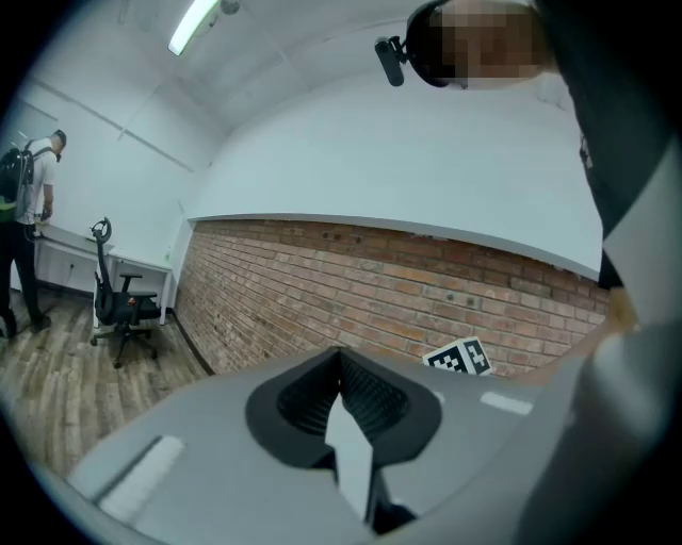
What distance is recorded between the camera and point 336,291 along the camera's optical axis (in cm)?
74.9

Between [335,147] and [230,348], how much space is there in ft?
4.883

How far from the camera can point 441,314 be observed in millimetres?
551

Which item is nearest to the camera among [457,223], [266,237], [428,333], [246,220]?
[457,223]

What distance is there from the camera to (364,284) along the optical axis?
700 millimetres

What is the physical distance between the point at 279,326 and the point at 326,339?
29.5 cm

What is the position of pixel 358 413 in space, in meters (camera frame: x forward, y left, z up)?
(0.082, -0.012, -0.089)

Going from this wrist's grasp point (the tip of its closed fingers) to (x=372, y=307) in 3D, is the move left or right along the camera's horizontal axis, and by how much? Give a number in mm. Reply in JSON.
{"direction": "right", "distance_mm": 131}

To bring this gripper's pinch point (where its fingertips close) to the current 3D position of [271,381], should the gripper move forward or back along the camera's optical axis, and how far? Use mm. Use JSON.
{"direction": "back", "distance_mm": 48}

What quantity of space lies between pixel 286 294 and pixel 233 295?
0.523m

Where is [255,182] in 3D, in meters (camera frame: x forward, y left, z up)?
(1.021, 0.623, 0.665)

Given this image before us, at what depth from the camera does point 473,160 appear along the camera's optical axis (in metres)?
0.468

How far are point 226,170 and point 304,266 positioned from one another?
5.337ft

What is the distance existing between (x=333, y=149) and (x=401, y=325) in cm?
96.0

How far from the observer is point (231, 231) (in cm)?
125.6

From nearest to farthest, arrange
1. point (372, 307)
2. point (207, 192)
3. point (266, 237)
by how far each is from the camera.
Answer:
point (372, 307)
point (266, 237)
point (207, 192)

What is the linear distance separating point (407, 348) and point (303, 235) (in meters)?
0.771

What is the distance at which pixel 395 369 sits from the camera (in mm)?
73

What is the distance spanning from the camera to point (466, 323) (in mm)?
506

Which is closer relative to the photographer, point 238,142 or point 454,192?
point 454,192

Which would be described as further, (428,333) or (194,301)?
(194,301)

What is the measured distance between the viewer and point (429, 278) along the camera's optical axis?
1.961ft

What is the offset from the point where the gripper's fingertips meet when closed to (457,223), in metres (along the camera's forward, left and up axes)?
(0.358, -0.398, 0.223)

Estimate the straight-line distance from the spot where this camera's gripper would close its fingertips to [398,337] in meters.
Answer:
0.578

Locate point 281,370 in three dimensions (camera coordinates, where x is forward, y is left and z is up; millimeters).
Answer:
(72, 30, -51)

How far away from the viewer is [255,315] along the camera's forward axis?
0.927 meters
